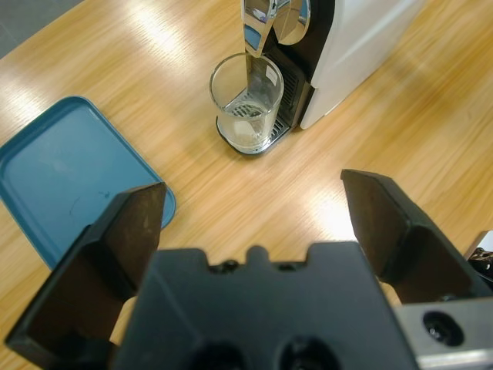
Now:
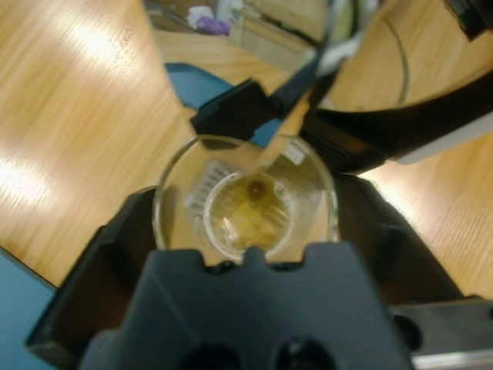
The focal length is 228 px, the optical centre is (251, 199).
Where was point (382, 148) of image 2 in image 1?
[304, 71]
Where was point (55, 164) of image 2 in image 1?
[145, 76]
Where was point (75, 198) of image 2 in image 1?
[151, 97]
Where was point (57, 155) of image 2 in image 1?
[148, 71]
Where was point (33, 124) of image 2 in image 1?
[139, 50]
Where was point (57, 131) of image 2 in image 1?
[152, 58]
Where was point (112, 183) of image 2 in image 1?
[175, 95]
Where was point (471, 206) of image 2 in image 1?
[378, 168]
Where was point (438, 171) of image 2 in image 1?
[364, 144]
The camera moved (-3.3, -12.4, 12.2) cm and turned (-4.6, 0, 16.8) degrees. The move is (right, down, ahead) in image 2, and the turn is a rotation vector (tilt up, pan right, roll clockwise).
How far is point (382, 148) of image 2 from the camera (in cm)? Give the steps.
Same point in image 1: (304, 71)
Lens distortion: small
Corrected for the turn = (304, 71) rotated by (4.6, 0, -16.8) degrees = (263, 35)
Parallax in x = 263 - 382 = -119 px
Pixels from centre = 263 - 251 = 12 px
Depth = (focal length · move right - pixels from centre · move ahead) / parallax = (228 · (-3.3) - 12 · 12.2) / (-119) = (-752.4 - 146.4) / (-119) = -898.8 / (-119) = 7.6 cm
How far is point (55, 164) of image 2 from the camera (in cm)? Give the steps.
Same point in image 1: (145, 76)
Lens distortion: small
Corrected for the turn = (145, 76) rotated by (4.6, 0, -16.8) degrees = (105, 90)
Parallax in y = 90 - 164 = -74 px
Pixels from centre = 90 - 199 = -109 px
Depth = (focal length · move down - pixels from centre · move ahead) / parallax = (228 · (-12.4) - (-109) · 12.2) / (-74) = (-2827.2 - (-1329.8)) / (-74) = -1497.4 / (-74) = 20.2 cm
